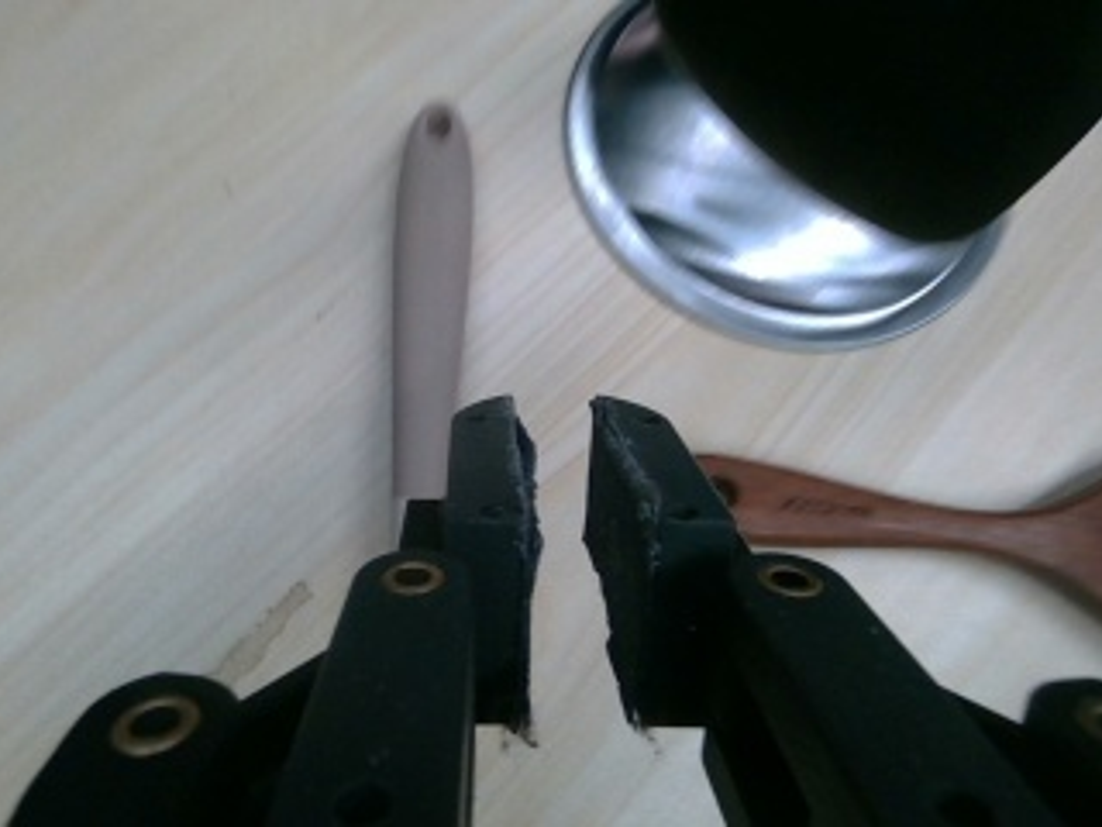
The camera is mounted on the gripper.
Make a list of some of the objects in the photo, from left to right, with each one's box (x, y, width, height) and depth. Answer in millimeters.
- beige handled utensil: [393, 103, 79, 400], 218 mm
- silver metal bowl: [565, 3, 434, 348], 226 mm

